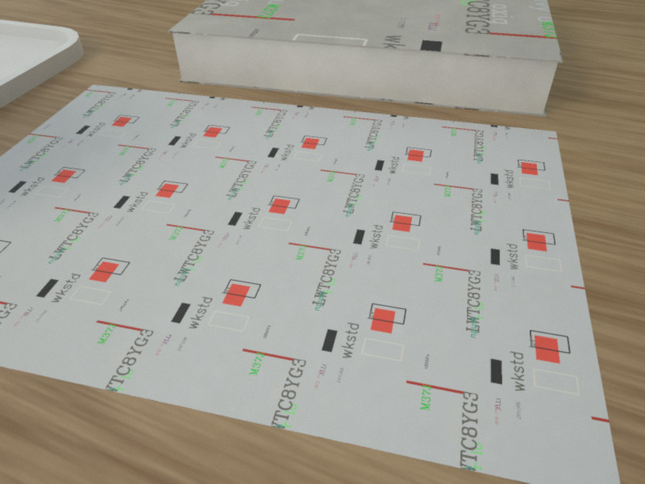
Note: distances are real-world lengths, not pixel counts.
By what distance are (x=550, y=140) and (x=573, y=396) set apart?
166mm

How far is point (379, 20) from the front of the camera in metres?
0.340

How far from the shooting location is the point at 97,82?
0.355 meters

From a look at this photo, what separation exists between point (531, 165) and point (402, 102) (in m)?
0.093

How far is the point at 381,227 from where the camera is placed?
0.236 m

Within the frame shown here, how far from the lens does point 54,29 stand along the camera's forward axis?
399 mm

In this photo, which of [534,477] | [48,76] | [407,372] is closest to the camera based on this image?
[534,477]

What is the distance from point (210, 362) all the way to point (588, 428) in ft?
0.410

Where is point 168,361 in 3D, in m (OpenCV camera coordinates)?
(-0.054, 0.042, 0.183)

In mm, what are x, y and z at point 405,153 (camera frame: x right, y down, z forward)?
(45, -48, 282)

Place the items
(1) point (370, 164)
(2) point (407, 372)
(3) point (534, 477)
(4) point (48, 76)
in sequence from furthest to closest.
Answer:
(4) point (48, 76) → (1) point (370, 164) → (2) point (407, 372) → (3) point (534, 477)

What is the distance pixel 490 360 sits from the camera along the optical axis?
0.596 feet

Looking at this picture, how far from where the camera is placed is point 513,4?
1.181 feet

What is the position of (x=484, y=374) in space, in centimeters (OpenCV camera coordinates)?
(5.5, 4.5, 17.8)

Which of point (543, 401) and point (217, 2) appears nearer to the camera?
point (543, 401)

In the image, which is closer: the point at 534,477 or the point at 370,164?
the point at 534,477

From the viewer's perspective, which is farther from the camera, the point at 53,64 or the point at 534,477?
the point at 53,64

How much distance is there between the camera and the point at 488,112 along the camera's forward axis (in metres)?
0.316

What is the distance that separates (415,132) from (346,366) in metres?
0.165

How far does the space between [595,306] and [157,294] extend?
171mm

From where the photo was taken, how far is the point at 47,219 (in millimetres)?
244

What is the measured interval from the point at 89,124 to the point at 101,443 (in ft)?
0.696

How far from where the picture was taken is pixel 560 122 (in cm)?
30.6
